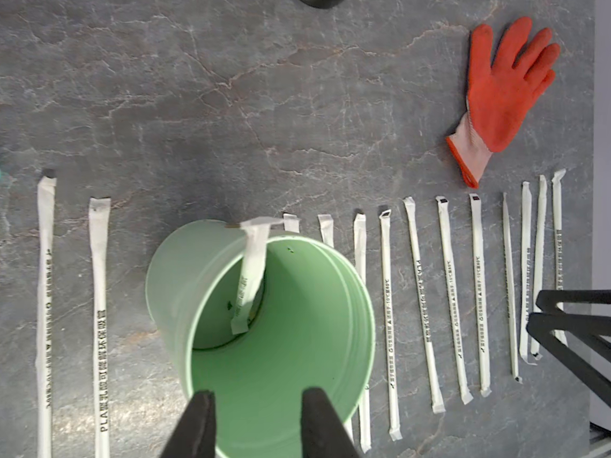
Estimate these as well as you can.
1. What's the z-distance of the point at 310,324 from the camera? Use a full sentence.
The z-distance from the camera to the point at 310,324 is 25.8cm.
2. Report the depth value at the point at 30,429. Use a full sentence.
In camera coordinates, the point at 30,429 has a depth of 25.0cm.
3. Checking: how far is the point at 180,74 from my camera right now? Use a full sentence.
Along the camera's viewing axis, the point at 180,74 is 29.1cm out.
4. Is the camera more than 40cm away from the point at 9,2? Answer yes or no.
no
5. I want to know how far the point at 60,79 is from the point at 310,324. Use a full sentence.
The actual distance between the point at 60,79 and the point at 310,324 is close to 25.3cm.
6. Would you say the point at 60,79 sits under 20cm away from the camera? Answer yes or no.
no
